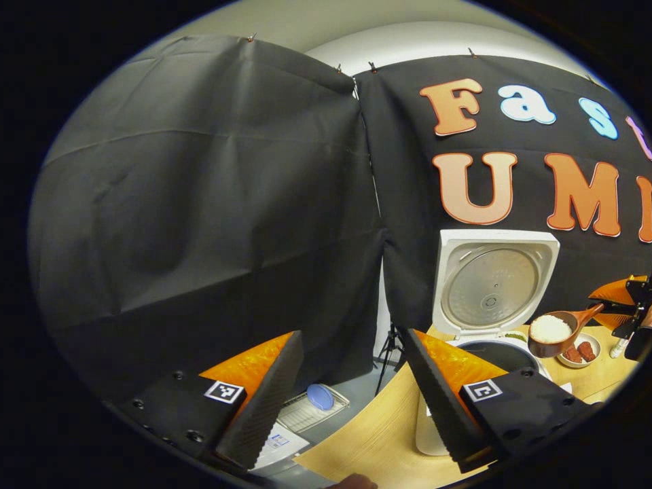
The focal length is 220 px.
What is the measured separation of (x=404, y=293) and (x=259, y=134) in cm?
96.5

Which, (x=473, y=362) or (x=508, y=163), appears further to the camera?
(x=508, y=163)

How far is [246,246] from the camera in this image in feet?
1.661

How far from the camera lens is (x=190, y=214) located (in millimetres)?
407

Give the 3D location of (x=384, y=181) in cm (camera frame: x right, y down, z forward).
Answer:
(27.1, -33.8, 95.4)

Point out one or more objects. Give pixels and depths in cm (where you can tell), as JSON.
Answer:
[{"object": "wooden table", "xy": [377, 435]}, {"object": "wooden spoon", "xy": [551, 333]}, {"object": "white rice cooker", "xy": [493, 285], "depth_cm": 30.4}, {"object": "tripod", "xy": [389, 347], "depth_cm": 118.1}]

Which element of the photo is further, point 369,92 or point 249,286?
point 369,92

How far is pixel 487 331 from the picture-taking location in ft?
1.090

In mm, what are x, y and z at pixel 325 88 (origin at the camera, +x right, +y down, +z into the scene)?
(-30, -829, 771)

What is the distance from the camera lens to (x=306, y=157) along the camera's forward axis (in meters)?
0.658

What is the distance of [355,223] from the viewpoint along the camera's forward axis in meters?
0.877

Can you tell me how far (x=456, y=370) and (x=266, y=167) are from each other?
61.0 cm

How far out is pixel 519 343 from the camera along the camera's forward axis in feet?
0.879

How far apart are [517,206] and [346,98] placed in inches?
38.43

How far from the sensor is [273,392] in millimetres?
81

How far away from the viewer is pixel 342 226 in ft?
2.675

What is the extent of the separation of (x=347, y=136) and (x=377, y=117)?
9.97 inches

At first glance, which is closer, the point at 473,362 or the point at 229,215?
the point at 473,362
